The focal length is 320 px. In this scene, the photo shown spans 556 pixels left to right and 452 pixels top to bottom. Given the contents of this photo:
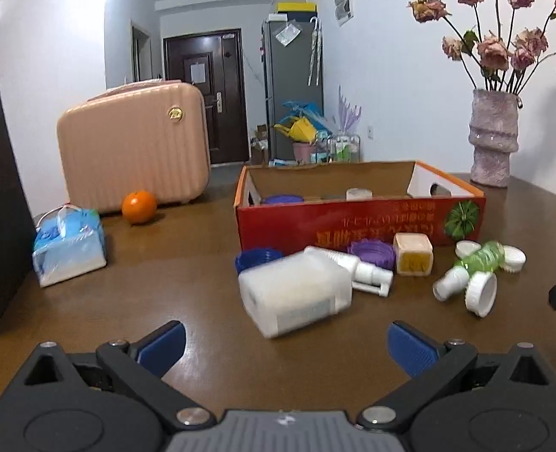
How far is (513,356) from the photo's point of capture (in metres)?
0.07

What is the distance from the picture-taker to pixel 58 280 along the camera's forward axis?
13.43 inches

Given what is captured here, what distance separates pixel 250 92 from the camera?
174.43 inches

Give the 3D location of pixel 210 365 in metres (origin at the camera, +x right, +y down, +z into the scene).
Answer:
(-0.052, 0.106, 0.223)

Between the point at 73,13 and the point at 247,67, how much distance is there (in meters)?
2.78

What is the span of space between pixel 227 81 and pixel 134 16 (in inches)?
71.25

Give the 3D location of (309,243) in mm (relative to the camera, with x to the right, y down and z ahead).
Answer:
(35, 20, 362)

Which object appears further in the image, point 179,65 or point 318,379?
point 179,65

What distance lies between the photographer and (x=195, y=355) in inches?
9.18

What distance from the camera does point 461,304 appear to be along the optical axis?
264 millimetres

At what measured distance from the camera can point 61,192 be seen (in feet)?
8.10

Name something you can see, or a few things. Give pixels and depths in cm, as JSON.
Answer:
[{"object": "white jar", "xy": [296, 291], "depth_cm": 24.5}]

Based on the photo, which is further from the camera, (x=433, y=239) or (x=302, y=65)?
(x=302, y=65)

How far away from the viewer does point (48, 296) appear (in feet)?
1.04

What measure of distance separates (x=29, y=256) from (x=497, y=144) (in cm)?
95.4

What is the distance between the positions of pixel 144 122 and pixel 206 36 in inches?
175.84

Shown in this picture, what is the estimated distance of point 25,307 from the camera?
0.29 meters

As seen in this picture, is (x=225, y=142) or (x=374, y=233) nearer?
(x=374, y=233)
